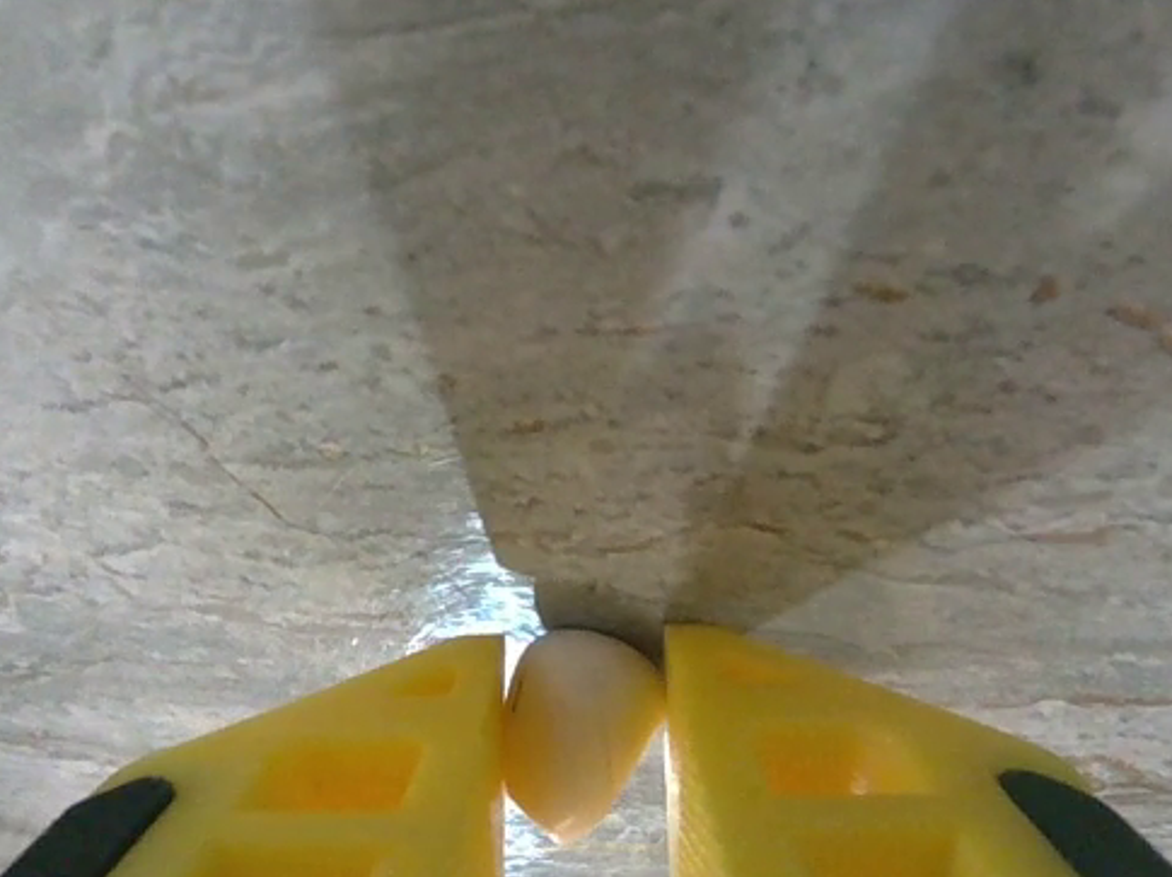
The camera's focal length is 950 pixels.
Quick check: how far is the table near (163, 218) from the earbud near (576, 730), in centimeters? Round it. about 5 centimetres
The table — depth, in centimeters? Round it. about 6 centimetres
